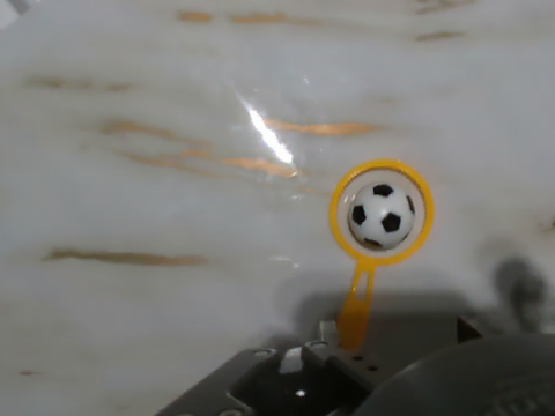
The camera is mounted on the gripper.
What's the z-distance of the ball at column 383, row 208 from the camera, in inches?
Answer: About 10.5 in.
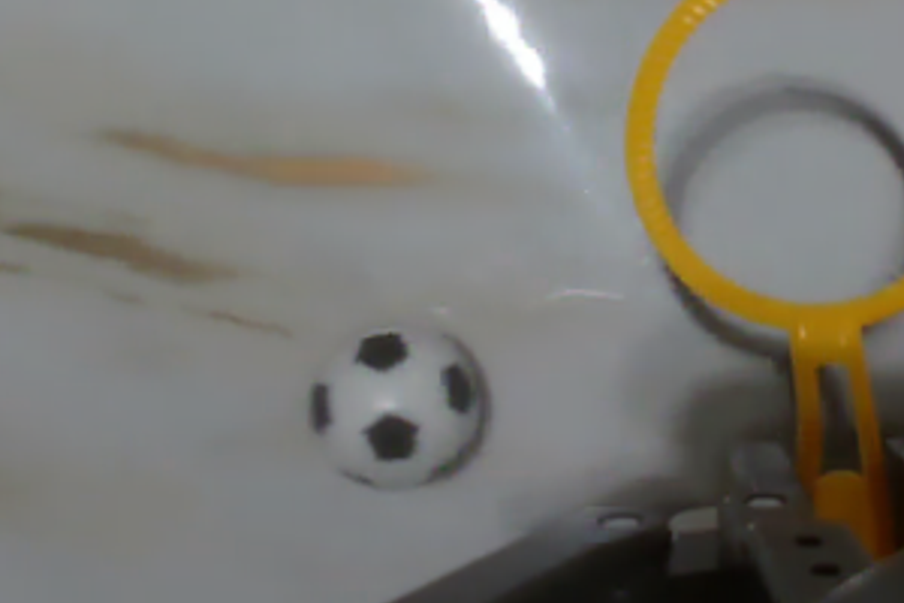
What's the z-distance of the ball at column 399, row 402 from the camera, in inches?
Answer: About 10.8 in.
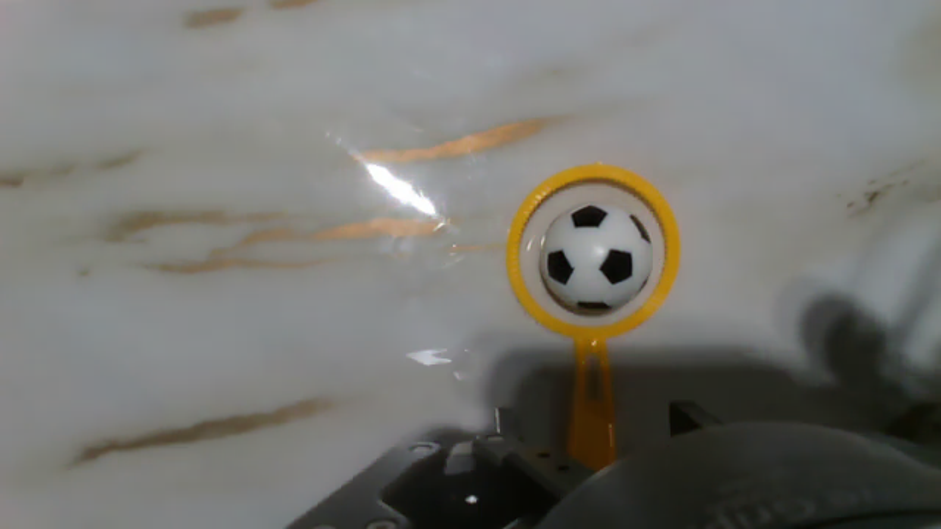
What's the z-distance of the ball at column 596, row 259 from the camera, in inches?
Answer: About 7.7 in.
